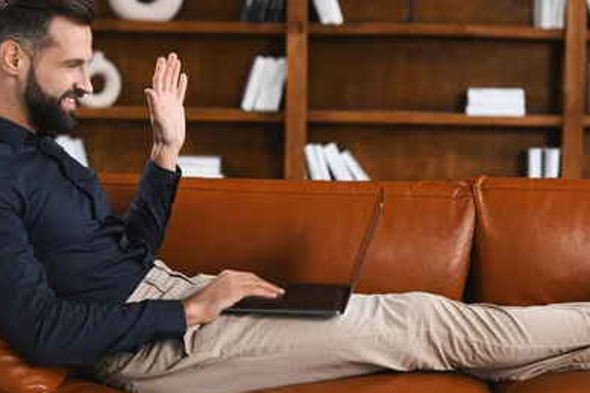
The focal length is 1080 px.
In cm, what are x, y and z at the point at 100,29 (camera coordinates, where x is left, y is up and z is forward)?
(79, 68, 445)

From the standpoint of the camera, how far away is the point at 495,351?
2020 mm

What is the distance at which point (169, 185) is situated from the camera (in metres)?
2.30

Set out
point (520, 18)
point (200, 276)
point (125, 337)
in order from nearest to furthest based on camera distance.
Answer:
point (125, 337) → point (200, 276) → point (520, 18)

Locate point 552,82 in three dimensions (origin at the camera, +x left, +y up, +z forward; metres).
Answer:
(-1.09, 0.48, 4.53)

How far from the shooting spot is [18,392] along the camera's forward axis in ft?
6.02

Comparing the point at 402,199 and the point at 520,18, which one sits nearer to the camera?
the point at 402,199

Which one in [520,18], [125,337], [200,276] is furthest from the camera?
[520,18]

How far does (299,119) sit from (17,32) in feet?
7.82

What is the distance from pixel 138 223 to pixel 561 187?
978 millimetres

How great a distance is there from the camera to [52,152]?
212cm

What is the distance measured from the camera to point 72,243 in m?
2.07

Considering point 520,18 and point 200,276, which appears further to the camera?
point 520,18

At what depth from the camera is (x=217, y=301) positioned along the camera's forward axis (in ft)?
6.56

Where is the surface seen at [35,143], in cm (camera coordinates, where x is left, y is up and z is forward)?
(50, 10, 209)

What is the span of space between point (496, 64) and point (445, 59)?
0.22 meters

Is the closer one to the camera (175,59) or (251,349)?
(251,349)

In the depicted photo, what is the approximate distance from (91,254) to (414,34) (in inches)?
102

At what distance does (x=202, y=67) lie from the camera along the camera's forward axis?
4611 millimetres

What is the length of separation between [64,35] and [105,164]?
2.67 m

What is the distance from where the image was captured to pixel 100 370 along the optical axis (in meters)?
2.03

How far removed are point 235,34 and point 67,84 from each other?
8.35ft

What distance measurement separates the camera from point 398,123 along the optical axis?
4.56 m
